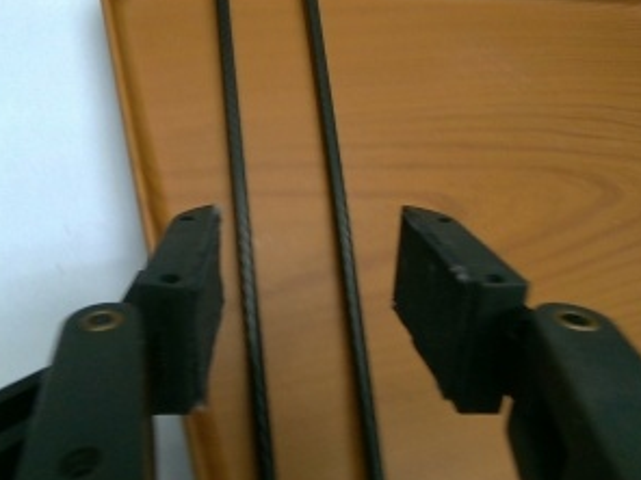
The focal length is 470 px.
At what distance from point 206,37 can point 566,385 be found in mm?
176

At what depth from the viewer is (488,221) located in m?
0.187

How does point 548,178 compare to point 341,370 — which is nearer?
point 341,370

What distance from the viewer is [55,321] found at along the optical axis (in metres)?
0.124

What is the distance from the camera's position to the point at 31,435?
0.049m

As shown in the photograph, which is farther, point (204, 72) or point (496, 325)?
point (204, 72)

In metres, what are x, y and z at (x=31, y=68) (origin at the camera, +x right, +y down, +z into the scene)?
(-0.104, -0.062, 0.160)

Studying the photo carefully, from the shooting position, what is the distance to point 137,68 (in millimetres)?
169

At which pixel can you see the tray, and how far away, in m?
(525,126), 0.226 m

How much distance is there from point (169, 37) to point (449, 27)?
0.144 meters

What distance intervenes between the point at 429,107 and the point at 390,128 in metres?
0.027

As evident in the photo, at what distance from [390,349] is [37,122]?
0.138 metres

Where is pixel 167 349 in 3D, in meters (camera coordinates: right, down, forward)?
(-0.025, 0.018, 0.076)

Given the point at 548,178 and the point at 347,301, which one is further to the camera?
the point at 548,178

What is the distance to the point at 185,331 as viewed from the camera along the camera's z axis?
0.075 m

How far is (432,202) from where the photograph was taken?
0.597 feet

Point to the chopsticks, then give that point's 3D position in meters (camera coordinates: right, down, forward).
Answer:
(237, 148), at (-0.029, -0.032, 0.162)

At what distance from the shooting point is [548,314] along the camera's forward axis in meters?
0.077

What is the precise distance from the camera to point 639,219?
221 millimetres
